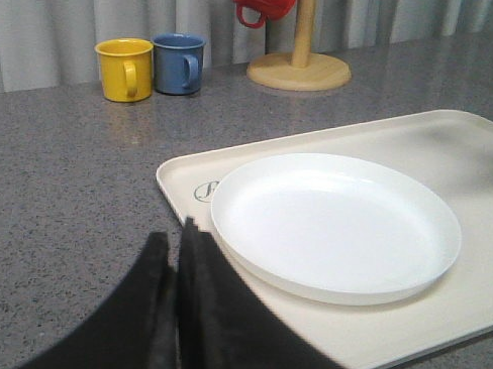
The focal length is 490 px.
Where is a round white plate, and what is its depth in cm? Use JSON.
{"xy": [335, 229], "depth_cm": 39.4}
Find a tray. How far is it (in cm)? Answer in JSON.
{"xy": [452, 150], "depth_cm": 51.3}
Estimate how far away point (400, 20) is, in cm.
87.8
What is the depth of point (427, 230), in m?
0.381
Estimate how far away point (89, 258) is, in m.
0.372
